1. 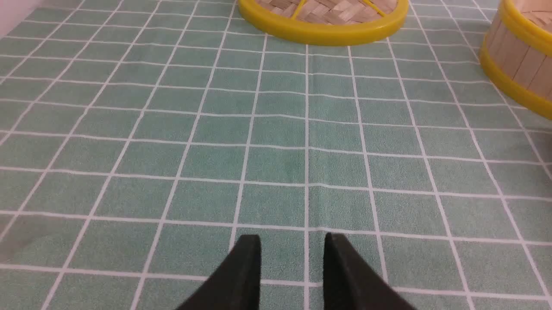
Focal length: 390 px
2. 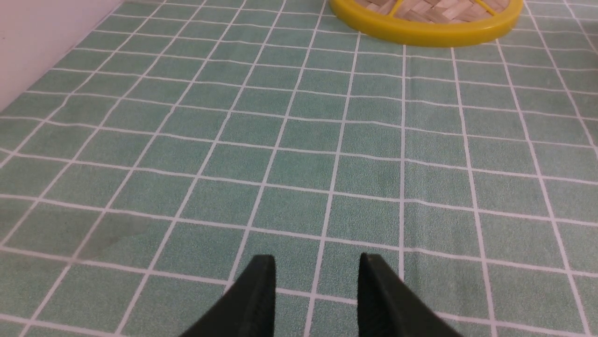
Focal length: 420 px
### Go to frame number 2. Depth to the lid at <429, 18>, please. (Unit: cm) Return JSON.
{"result_cm": 45.6}

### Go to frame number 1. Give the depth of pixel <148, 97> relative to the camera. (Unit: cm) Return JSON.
{"result_cm": 37.1}

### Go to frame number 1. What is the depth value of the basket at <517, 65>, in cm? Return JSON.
{"result_cm": 36.3}

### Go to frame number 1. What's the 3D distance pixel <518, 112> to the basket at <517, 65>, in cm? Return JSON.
{"result_cm": 4.5}

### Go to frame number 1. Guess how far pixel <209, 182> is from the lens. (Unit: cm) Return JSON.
{"result_cm": 29.2}

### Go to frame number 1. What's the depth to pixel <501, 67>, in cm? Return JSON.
{"result_cm": 38.9}

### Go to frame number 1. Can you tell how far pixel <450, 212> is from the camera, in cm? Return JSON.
{"result_cm": 27.9}

